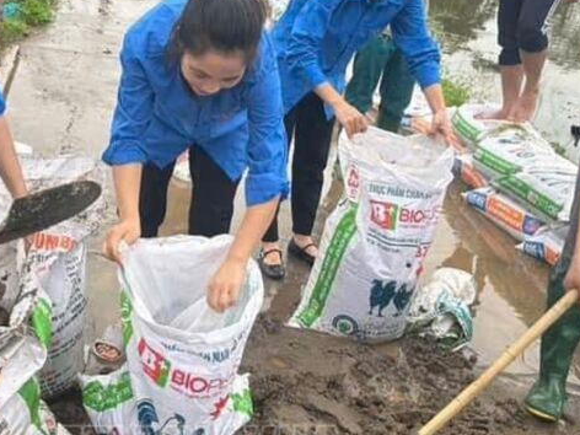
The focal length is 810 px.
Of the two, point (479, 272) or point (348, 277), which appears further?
point (479, 272)

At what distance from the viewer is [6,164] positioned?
202cm

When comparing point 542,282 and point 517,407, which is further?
point 542,282

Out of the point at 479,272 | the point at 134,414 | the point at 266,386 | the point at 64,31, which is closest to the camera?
the point at 134,414

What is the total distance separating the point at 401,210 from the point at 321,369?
1.88 ft

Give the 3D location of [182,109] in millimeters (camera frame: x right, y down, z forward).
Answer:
(-301, -300, 2238)

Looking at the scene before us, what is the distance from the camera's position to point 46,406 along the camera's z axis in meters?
2.16

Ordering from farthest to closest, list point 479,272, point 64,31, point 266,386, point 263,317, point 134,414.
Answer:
point 64,31
point 479,272
point 263,317
point 266,386
point 134,414

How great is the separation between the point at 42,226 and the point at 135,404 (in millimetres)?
556

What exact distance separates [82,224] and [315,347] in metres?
0.99

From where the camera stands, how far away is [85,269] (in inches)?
89.2

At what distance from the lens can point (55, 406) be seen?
2.28m

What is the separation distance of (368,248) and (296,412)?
0.61 metres

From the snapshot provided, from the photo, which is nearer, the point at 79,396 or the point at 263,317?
the point at 79,396

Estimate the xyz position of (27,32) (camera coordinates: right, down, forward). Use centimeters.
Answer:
(-208, -147, 621)

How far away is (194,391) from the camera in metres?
1.97

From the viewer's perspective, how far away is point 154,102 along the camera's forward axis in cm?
224

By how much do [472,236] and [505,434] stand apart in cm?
156

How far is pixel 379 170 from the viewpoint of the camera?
270 centimetres

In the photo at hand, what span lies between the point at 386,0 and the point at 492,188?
5.34ft

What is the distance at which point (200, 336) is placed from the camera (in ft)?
6.29

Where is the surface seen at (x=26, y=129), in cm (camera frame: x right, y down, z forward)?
(-145, -48, 433)

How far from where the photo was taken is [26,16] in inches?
252
